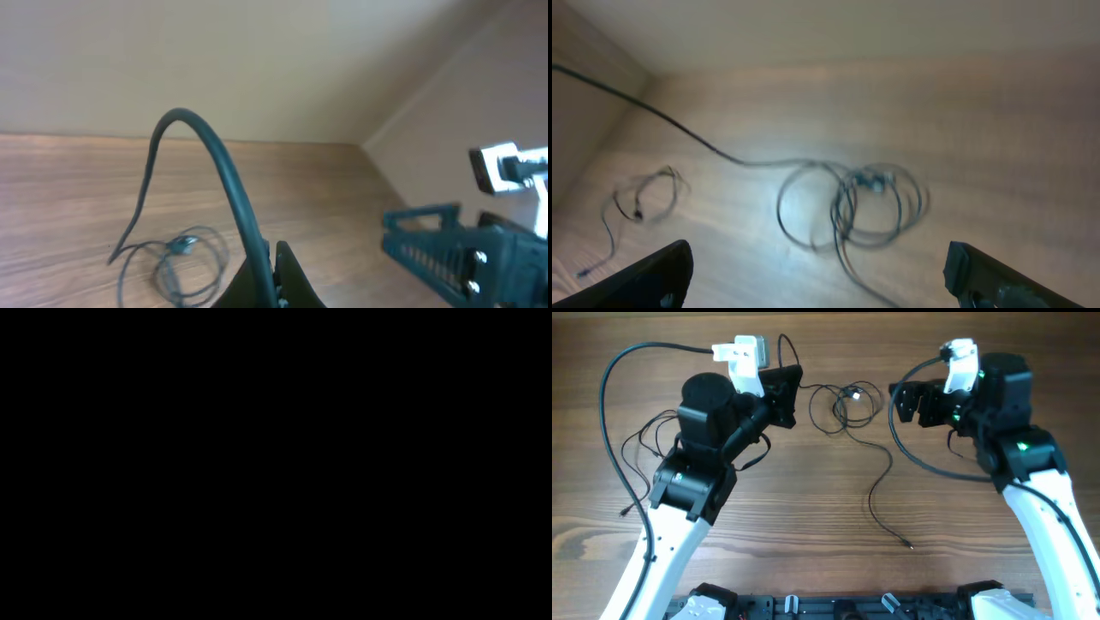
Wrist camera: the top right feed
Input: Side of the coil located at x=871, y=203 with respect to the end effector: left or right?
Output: right
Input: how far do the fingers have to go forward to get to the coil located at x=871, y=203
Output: 26.1 centimetres
